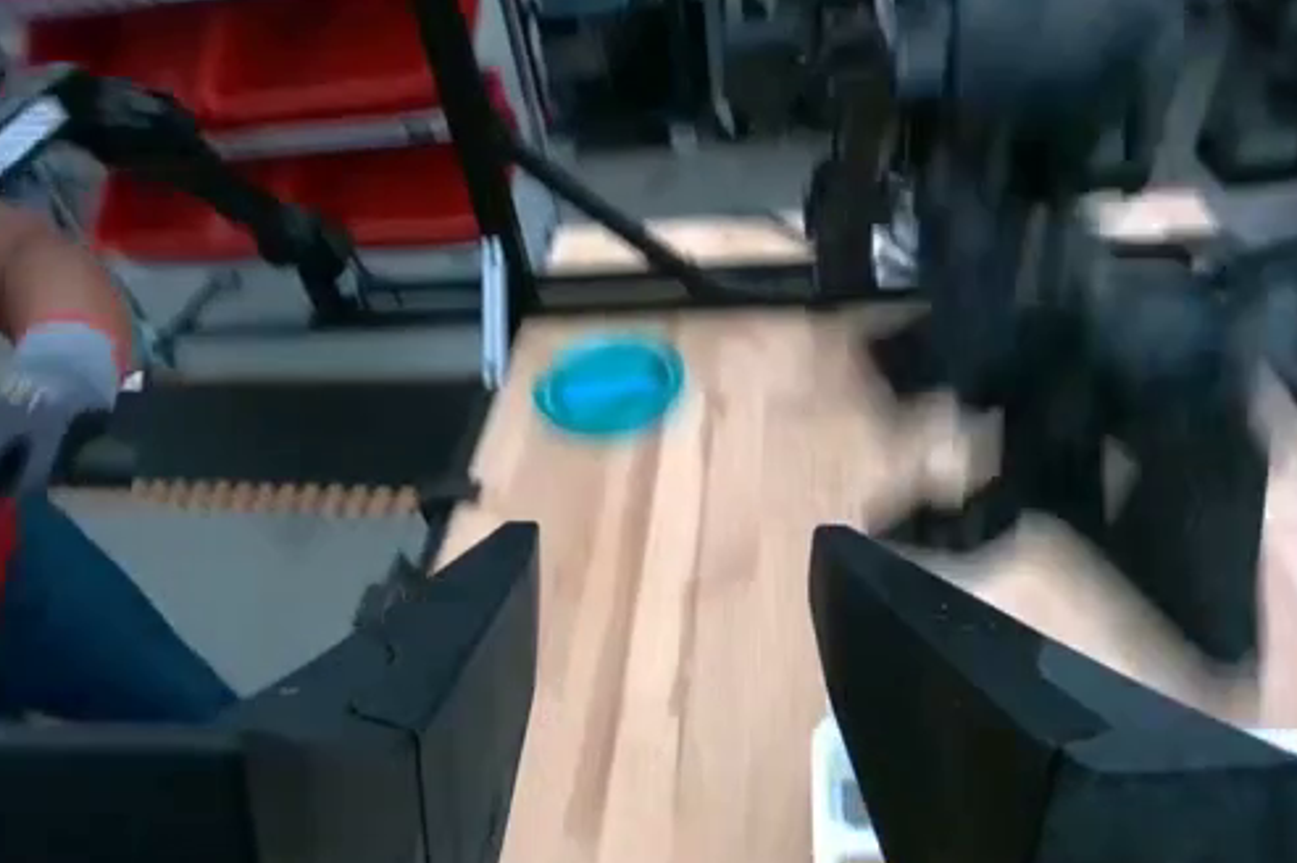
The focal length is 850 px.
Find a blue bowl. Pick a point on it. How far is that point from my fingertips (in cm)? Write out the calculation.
Where the fingertips would meet: pixel (679, 551), depth ≈ 10.9 cm
Blue bowl: pixel (609, 382), depth ≈ 89.2 cm
Forward = object depth - fingertip depth = 89.2 - 10.9 = 78.3 cm
Right of the fingertips ≈ 0.2 cm
Down from the fingertips ≈ -4.3 cm
Total distance = √(forward² + right² + down²) = √(78.3² + 0.2² + (-4.3)²) = 78.4 cm
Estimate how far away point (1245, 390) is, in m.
0.240
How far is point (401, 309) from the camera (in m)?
1.048
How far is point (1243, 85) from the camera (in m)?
2.252
